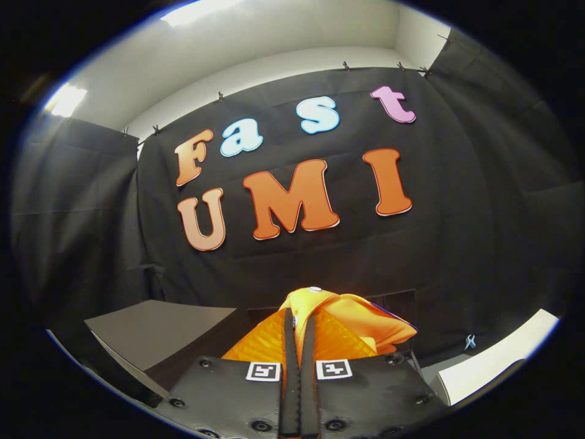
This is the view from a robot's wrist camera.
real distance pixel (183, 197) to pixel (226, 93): 926 millimetres.
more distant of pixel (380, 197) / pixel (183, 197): Pixel (183, 197).
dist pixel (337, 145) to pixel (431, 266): 748 millimetres.
